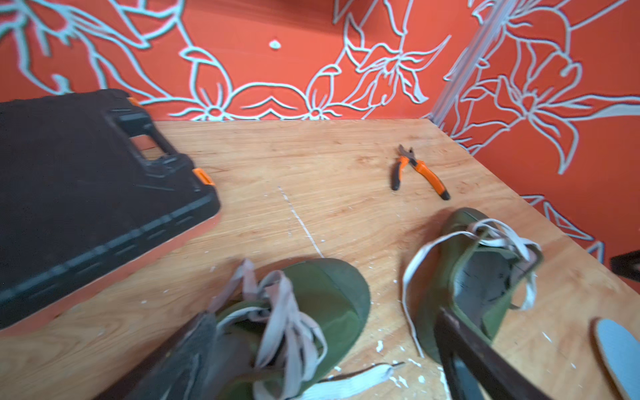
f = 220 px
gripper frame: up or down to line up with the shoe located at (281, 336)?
It's down in the gripper's frame.

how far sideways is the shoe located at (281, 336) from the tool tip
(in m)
Probably 0.029 m to the left.

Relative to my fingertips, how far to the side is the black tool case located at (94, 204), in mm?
Probably 219 mm to the left.

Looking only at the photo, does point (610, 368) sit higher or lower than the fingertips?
Point (610, 368) is lower in the photo.

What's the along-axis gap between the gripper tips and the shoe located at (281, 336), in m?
0.031 m from the fingertips.

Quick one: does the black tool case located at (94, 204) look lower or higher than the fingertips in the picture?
In the picture, the black tool case located at (94, 204) appears higher than the fingertips.

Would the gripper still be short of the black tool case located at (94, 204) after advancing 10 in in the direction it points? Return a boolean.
False

